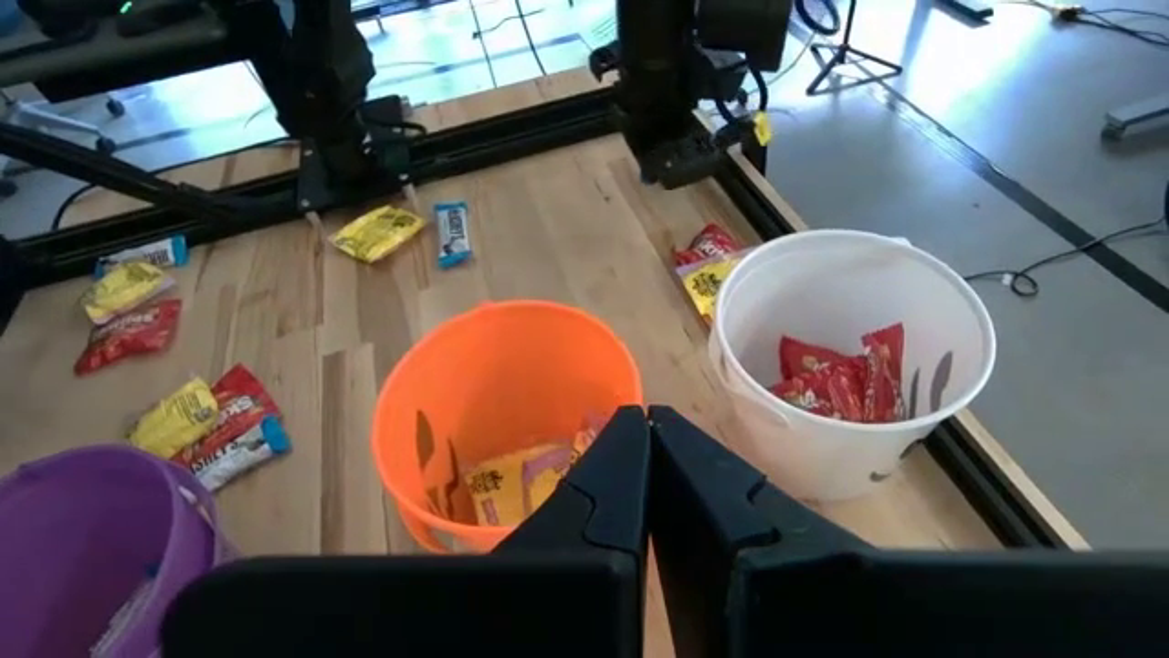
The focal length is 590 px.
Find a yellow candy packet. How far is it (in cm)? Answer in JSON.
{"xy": [375, 234], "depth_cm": 60.0}
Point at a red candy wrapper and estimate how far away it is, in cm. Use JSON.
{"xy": [139, 331], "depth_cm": 53.8}
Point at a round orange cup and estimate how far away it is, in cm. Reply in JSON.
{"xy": [521, 368], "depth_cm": 38.9}
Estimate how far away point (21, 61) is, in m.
0.869
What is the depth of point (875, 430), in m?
0.283
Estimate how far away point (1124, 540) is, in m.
1.132
